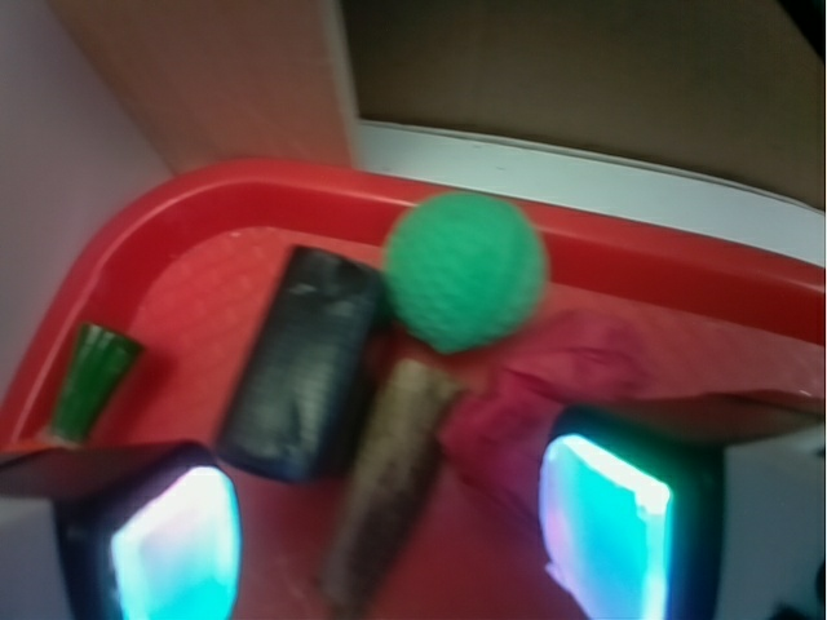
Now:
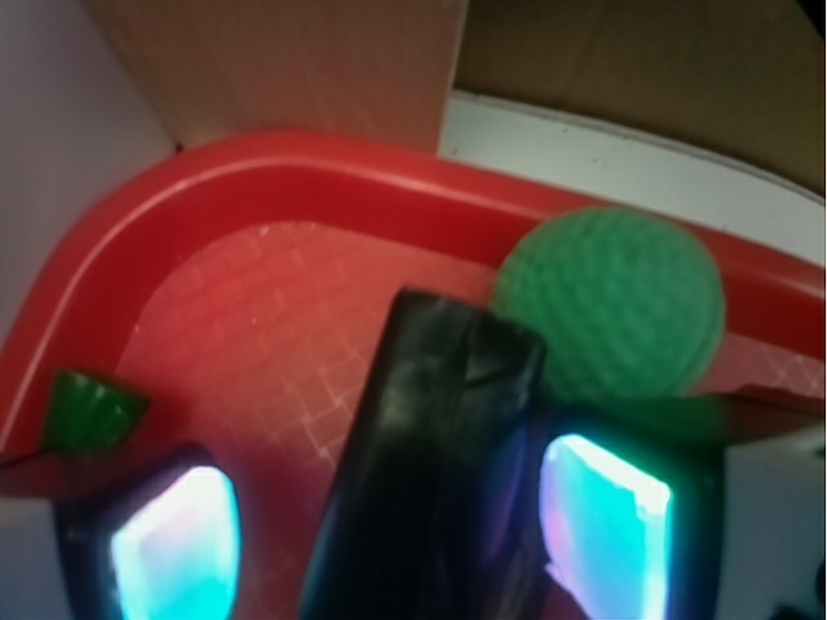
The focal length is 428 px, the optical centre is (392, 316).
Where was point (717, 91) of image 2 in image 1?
[590, 100]
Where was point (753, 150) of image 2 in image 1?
[639, 146]
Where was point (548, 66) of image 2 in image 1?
[453, 97]
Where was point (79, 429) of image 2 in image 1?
[94, 362]
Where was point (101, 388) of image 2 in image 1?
[110, 333]
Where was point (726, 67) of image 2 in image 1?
[590, 80]
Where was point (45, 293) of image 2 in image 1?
[76, 279]
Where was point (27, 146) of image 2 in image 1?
[65, 177]
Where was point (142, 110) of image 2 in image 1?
[147, 151]
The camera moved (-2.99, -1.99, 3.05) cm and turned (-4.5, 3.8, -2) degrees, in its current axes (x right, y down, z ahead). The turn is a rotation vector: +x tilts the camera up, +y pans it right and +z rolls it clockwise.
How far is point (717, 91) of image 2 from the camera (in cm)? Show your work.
In image 1: (590, 100)
Lens distortion: too large to triangulate
Depth: about 11.0 cm
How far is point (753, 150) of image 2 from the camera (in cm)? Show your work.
In image 1: (639, 146)
Lens distortion: too large to triangulate
Depth: about 12.4 cm
